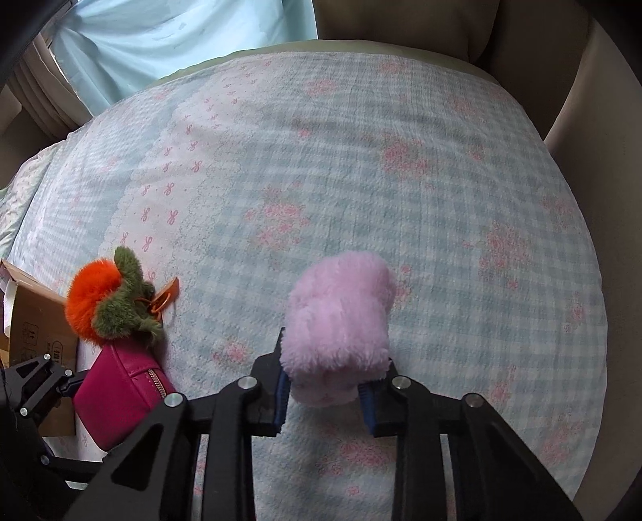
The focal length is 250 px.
| the spot at pixel (x=161, y=136) depth from viewpoint | 10.1 inches |
| farther from lens, the spot at pixel (x=174, y=186) or the spot at pixel (x=465, y=437) | The spot at pixel (x=174, y=186) |
| lens-to-spot at pixel (x=506, y=369) distance | 4.7 inches |
| the spot at pixel (x=517, y=308) distance to camera | 5.2 inches |
| the spot at pixel (x=195, y=323) depth (from camera) | 6.2 inches |
| spatial distance the spot at pixel (x=161, y=136) to the spot at pixel (x=506, y=369) | 18.1 inches |
| the spot at pixel (x=169, y=174) depth (from camera) | 8.6 inches |
